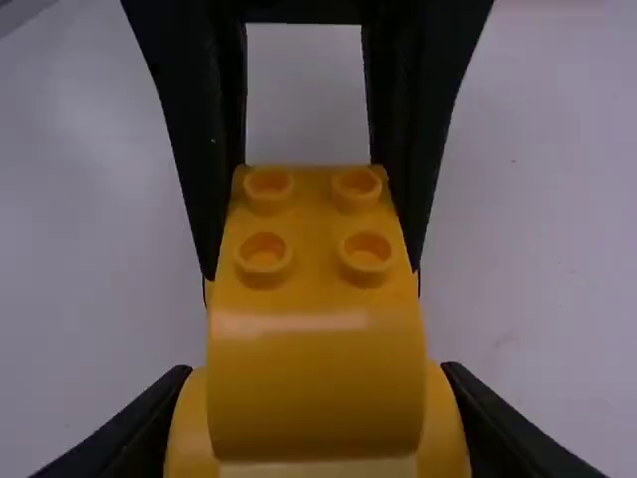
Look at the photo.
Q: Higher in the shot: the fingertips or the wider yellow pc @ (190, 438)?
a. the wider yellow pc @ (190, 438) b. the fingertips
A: b
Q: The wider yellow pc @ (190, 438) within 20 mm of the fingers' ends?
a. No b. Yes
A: a
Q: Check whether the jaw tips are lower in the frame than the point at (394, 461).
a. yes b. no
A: b
